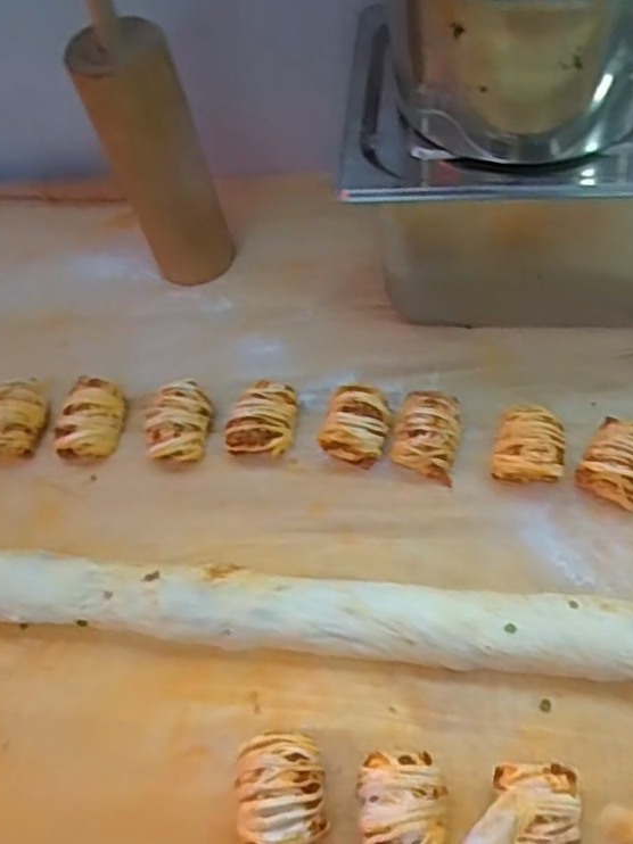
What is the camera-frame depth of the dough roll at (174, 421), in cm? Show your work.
Edge pixels: (179, 380), (179, 463)
Actual size across the view ≈ 7.4 cm
Size in the image = 463 - 380 = 83 px
Focal length ≈ 750 px
Depth = focal length * actual size / size in the image = 750 * 7.4 / 83 = 66.9 cm
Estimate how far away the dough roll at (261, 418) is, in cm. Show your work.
Edge pixels: (261, 379), (261, 453)
Actual size across the view ≈ 6.6 cm
Size in the image = 453 - 379 = 74 px
Depth = focal length * actual size / size in the image = 750 * 6.6 / 74 = 66.9 cm
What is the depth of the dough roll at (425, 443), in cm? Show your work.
Edge pixels: (437, 390), (420, 474)
Actual size across the view ≈ 7.3 cm
Size in the image = sqrt((437 - 420)^2 + (474 - 390)^2) = 86 px
Depth = focal length * actual size / size in the image = 750 * 7.3 / 86 = 63.7 cm
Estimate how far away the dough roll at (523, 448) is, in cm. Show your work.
Edge pixels: (528, 404), (528, 482)
Actual size across the view ≈ 6.5 cm
Size in the image = 482 - 404 = 78 px
Depth = focal length * actual size / size in the image = 750 * 6.5 / 78 = 62.5 cm
